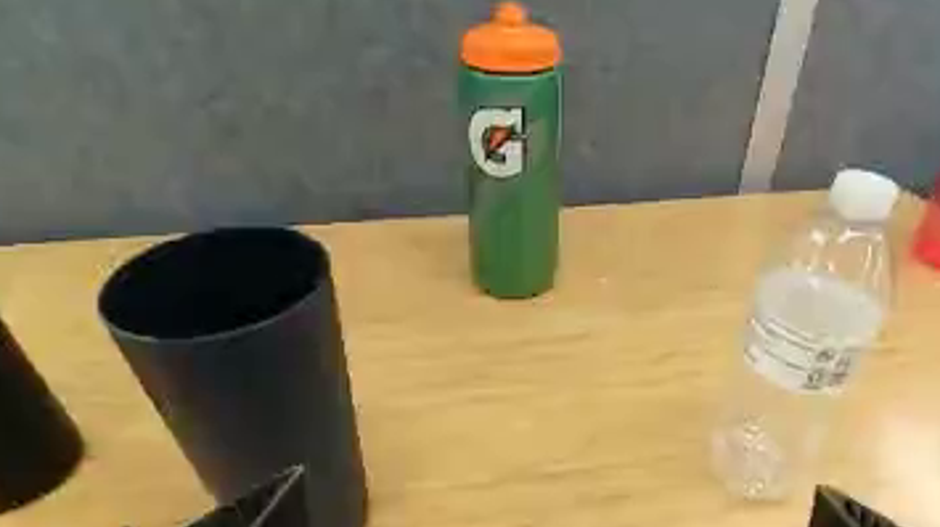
Suppose a haze effect is added that grows stronger toward the top of the picture; which of the green bottle located at (512,59) or the black tumbler looks hazier? the green bottle
Is the black tumbler neither right of the centre nor in the exact middle of the photo? yes
If the camera photo were rotated 180 degrees, which side of the black tumbler would the green bottle located at (512,59) appear on: right or left? left
